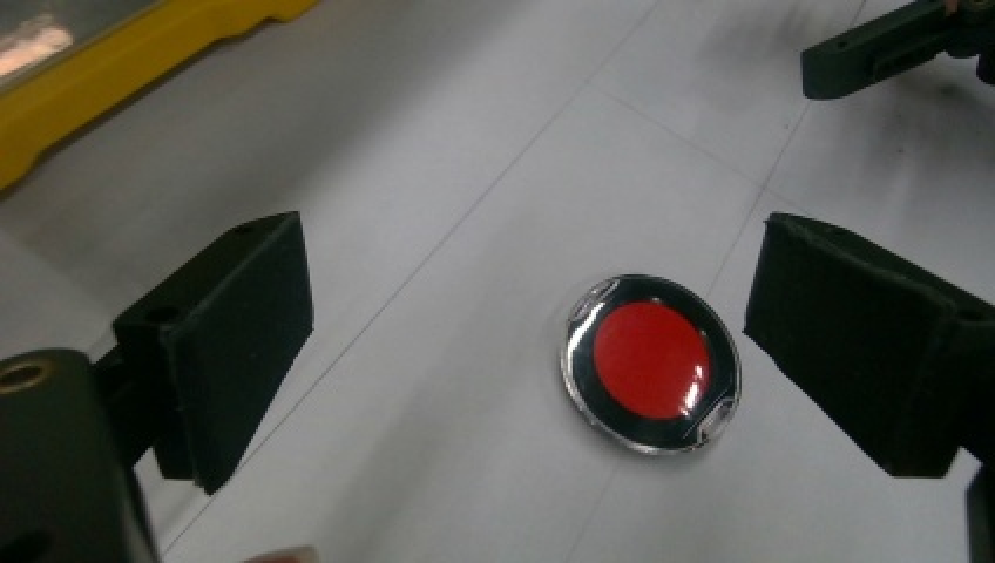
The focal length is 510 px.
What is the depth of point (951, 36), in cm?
17.1
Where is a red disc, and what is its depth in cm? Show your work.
Position in the image: (651, 353)
Edges: (601, 326), (702, 393)
Span in the image = √((702 − 601)² + (393 − 326)²) = 121 px
Physical span ≈ 4.0 cm
Depth = focal length × physical span ÷ span in the image = 510 × 4.0 ÷ 121 = 16.9 cm
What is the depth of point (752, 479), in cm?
16.6
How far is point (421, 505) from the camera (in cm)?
14.9
